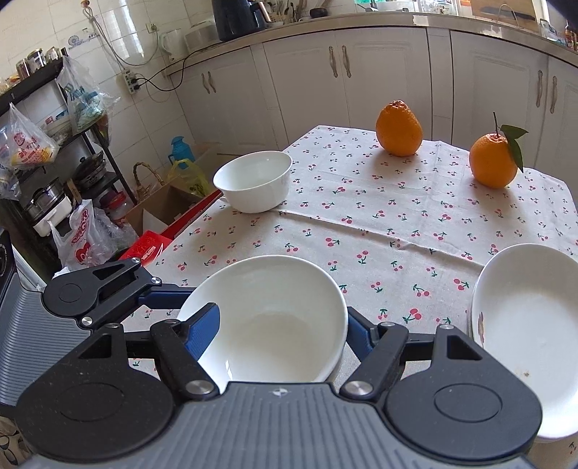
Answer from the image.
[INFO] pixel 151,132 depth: 1536 millimetres.
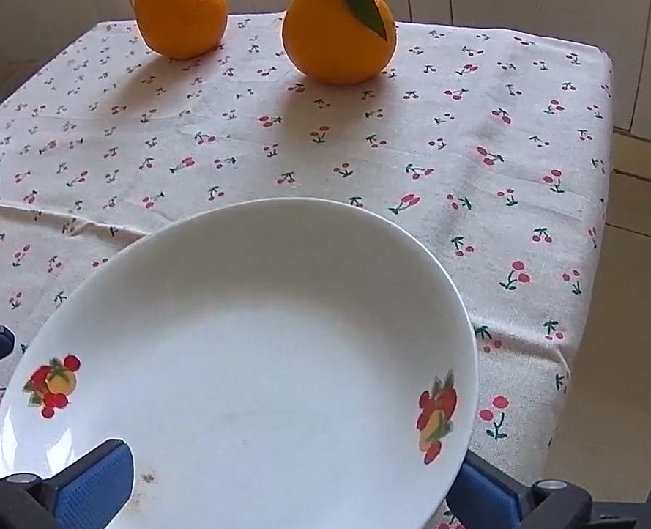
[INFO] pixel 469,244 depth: 269 millimetres.
